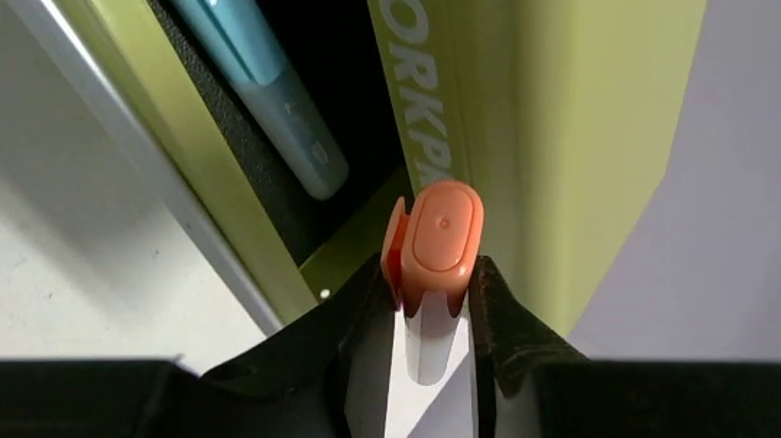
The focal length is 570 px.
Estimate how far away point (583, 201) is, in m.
0.209
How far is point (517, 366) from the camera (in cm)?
7.5
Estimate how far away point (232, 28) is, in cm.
18.1
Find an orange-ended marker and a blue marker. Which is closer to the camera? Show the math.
Orange-ended marker: pixel (437, 247), depth ≈ 12.5 cm
Blue marker: pixel (262, 83), depth ≈ 20.1 cm
Comparison: 12.5 < 20.1
Answer: orange-ended marker
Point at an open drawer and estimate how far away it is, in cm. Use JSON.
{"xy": [161, 93], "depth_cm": 12.8}
